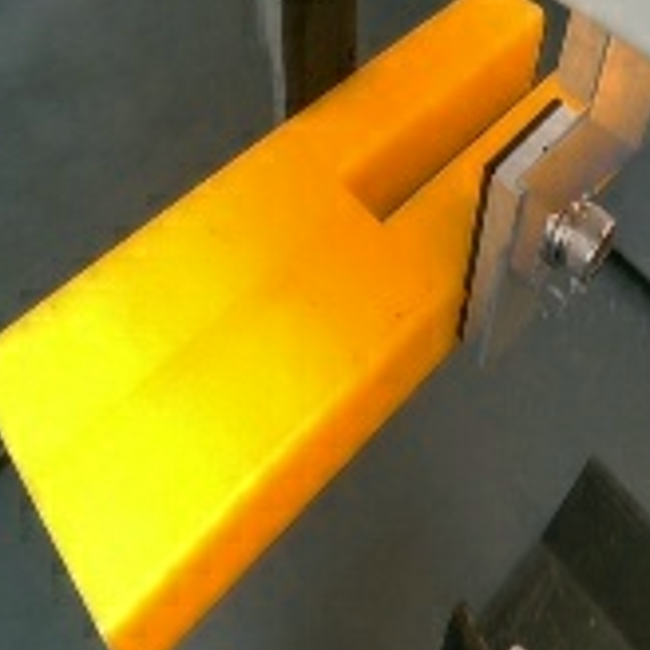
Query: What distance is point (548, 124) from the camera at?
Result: 10.7 cm
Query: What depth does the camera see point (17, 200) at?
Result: 33.4 cm
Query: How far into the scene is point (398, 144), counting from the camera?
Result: 14.9 cm
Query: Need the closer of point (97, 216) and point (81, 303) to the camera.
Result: point (81, 303)
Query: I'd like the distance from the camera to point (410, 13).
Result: 43.0 cm
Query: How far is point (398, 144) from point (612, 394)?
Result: 25.4 cm
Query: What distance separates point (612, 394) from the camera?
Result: 34.7 cm
